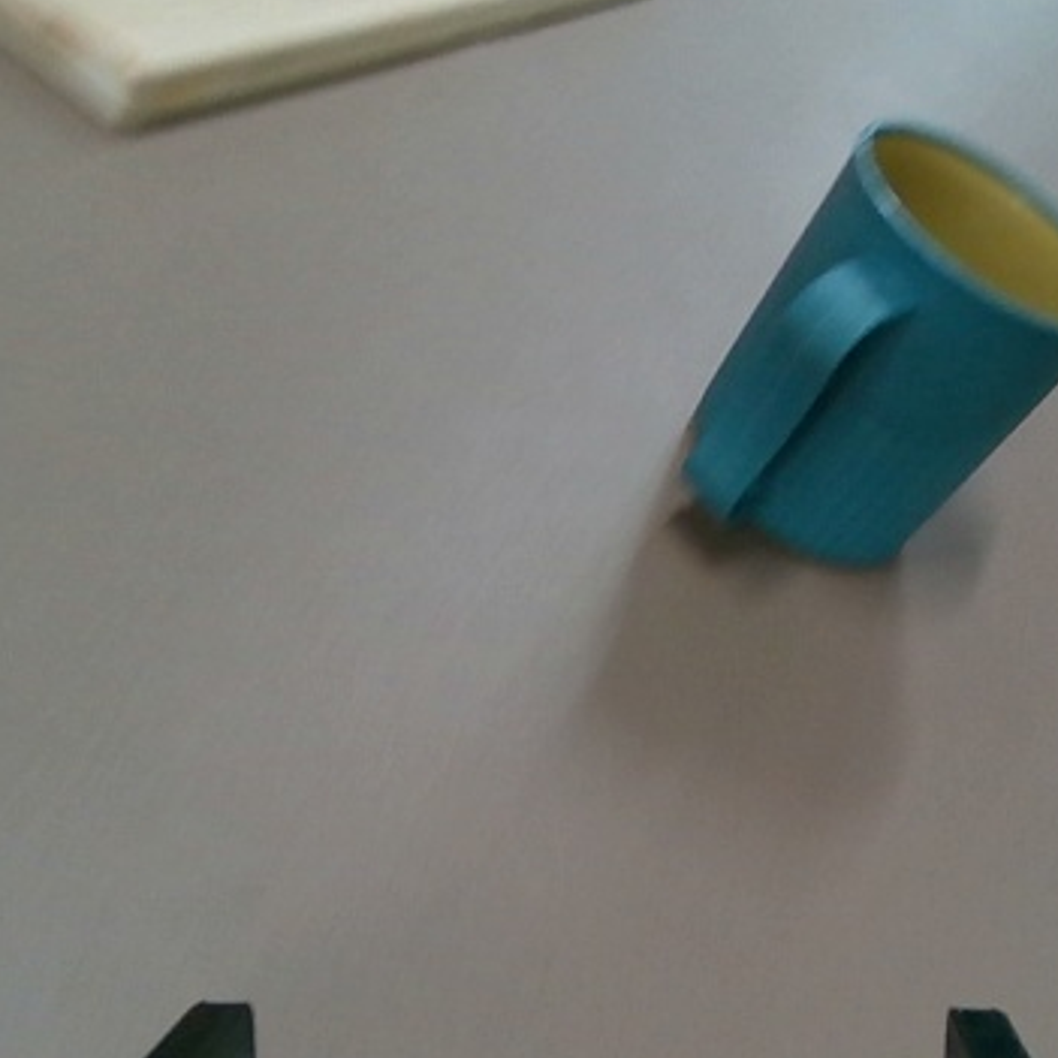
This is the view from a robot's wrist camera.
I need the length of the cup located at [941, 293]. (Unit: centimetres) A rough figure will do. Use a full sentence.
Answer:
The overall length of the cup located at [941, 293] works out to 12 centimetres.
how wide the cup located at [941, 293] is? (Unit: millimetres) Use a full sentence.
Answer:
The true width of the cup located at [941, 293] is 72 millimetres.
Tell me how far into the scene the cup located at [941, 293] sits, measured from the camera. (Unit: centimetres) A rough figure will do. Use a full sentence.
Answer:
The depth of the cup located at [941, 293] is 27 centimetres.
